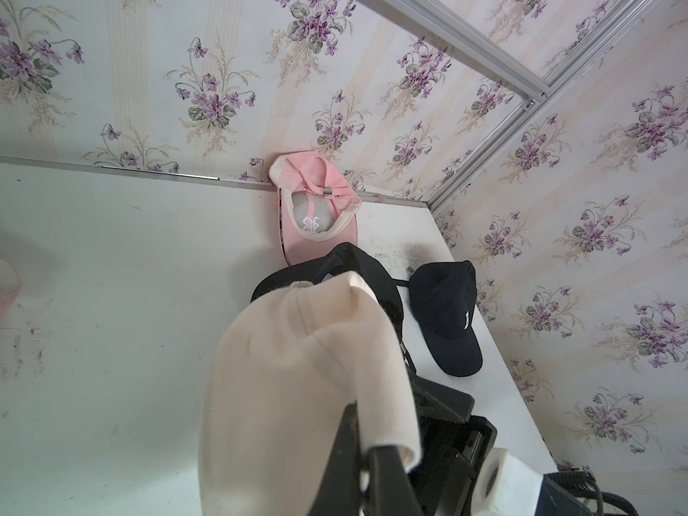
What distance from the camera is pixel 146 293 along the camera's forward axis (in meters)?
0.42

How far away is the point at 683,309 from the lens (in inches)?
19.56

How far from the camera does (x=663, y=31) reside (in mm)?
501

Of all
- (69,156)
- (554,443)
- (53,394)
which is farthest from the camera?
(554,443)

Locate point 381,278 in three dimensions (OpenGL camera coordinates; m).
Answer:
(0.066, -0.033, -0.496)

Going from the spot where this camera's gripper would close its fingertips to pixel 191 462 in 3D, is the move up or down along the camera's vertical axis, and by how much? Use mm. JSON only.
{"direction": "down", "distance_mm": 174}

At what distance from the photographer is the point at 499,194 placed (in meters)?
0.78

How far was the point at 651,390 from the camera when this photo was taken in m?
0.54

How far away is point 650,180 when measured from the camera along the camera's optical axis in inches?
20.75

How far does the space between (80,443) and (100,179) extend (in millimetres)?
342

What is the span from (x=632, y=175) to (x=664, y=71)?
0.599 ft

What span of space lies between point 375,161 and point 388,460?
71.7 cm

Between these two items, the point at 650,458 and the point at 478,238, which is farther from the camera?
the point at 478,238

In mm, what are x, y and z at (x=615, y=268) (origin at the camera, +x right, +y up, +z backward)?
(586, -21, -576)

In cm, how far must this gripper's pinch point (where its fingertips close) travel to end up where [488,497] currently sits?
11.9

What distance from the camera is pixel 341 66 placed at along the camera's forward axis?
501 mm

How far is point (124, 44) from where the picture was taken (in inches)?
15.38

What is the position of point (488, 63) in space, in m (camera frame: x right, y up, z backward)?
(0.272, 0.341, -0.517)

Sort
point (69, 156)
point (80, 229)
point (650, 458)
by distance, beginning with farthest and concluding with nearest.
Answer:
1. point (650, 458)
2. point (69, 156)
3. point (80, 229)

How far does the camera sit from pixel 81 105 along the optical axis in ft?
1.41

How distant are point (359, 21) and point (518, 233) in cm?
60.2

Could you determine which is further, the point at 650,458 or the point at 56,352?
the point at 650,458

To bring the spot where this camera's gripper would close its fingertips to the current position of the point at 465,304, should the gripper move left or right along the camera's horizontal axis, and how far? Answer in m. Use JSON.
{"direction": "right", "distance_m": 0.256}

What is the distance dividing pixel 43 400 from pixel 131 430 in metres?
0.09

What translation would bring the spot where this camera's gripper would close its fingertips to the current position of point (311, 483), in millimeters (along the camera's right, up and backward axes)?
(-19, -28, -12)

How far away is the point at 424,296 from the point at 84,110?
63.1cm
